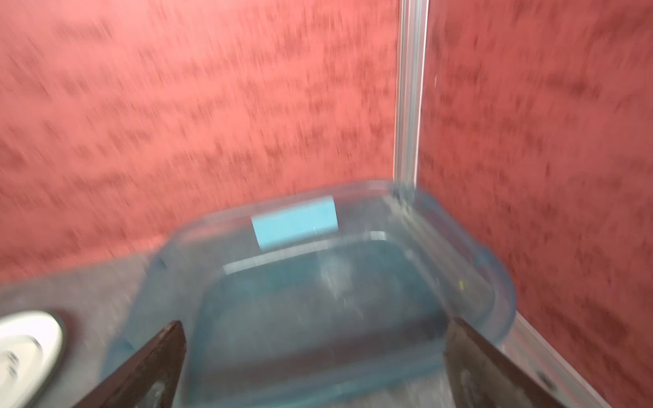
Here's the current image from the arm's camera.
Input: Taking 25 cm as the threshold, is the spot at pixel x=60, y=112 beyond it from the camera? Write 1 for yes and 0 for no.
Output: 1
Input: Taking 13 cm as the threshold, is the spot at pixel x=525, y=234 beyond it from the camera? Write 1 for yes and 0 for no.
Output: 1
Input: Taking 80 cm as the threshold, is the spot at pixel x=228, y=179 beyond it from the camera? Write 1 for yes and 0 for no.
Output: 0
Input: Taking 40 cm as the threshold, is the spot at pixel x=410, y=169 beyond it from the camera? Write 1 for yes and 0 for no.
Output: 1
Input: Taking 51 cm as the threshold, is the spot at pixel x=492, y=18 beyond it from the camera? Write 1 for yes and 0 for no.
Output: 0
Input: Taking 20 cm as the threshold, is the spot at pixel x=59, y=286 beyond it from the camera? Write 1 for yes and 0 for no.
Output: 1
